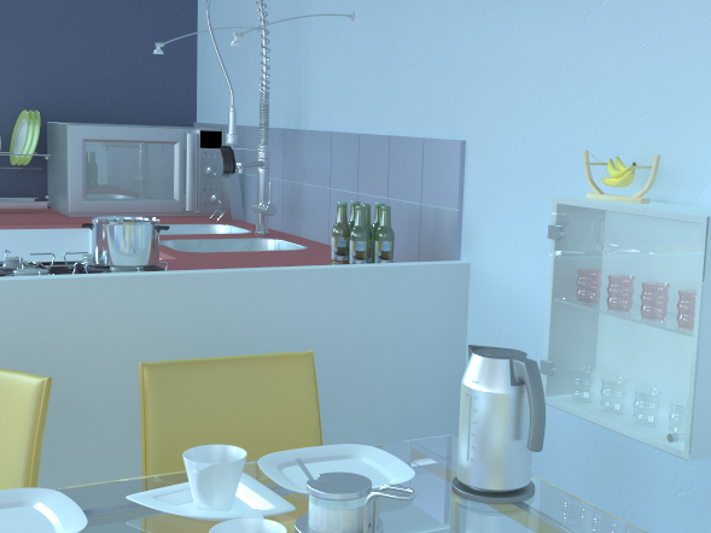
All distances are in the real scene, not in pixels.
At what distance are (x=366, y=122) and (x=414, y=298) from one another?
0.78 meters

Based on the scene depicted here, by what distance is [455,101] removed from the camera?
9.40ft

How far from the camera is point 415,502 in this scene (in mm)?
1625

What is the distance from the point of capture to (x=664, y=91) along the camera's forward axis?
2.15 m

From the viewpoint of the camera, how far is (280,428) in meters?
2.11

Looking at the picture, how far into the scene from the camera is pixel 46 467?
2.39 meters

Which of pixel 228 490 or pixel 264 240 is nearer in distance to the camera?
pixel 228 490

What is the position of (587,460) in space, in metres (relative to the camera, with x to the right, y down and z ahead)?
(0.53, 0.44, 2.42)

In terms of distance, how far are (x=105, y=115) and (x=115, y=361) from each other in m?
2.32

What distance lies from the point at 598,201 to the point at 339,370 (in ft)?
2.86

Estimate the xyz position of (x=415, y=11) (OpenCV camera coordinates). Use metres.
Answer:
(0.17, -0.72, 3.04)

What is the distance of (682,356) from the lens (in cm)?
191

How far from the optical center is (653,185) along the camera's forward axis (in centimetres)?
219

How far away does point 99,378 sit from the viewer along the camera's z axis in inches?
95.3

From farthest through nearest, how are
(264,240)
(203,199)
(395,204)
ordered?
(203,199)
(264,240)
(395,204)

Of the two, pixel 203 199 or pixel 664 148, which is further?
pixel 203 199

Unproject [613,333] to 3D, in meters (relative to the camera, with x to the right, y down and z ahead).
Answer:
(0.51, 0.13, 2.08)

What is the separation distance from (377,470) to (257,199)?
82.6 inches

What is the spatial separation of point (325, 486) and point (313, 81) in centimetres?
238

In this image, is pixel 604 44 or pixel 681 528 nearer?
pixel 681 528

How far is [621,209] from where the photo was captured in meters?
2.05

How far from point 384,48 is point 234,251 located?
0.76 m

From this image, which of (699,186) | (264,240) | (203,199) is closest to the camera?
(699,186)
